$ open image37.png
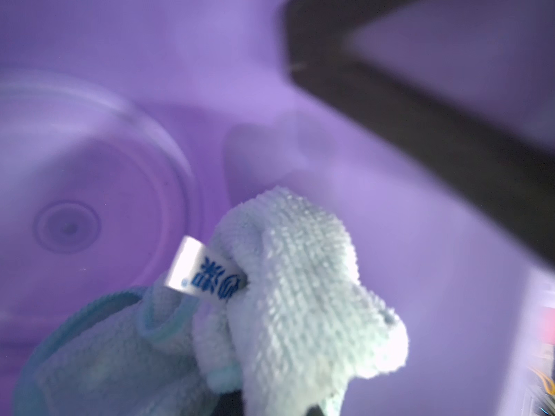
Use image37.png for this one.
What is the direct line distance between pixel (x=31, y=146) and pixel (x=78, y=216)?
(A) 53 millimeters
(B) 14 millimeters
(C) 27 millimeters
C

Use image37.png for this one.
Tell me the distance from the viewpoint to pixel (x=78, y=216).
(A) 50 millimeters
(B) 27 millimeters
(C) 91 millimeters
C

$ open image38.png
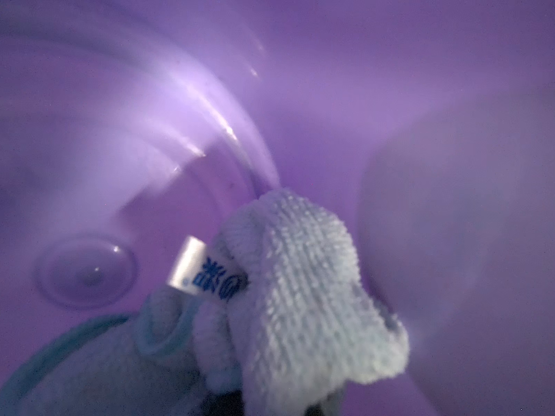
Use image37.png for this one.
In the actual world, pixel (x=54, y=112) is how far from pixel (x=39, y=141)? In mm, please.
11 millimeters

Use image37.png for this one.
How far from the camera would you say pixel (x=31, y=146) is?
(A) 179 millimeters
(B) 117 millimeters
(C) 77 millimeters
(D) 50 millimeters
C

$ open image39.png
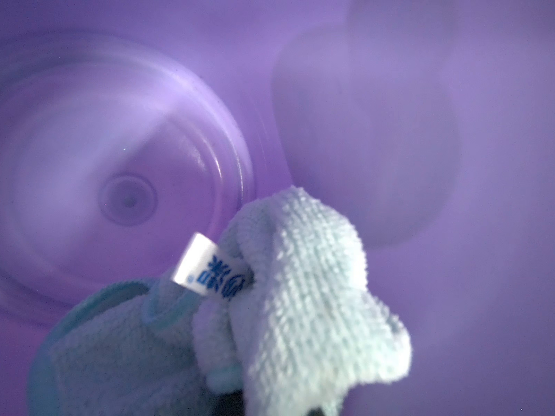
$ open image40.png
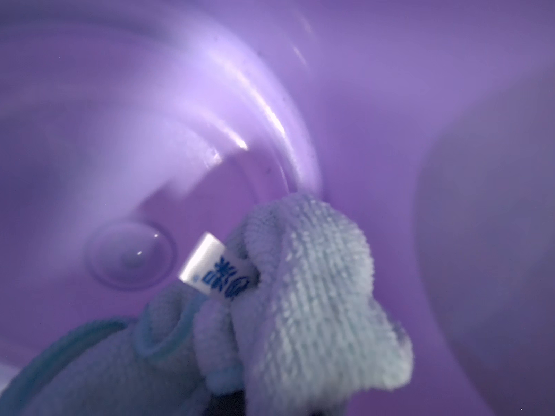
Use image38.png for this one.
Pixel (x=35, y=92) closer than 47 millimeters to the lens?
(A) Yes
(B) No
B

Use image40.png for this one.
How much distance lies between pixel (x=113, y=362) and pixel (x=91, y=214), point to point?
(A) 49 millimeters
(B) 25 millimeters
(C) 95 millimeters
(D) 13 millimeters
A

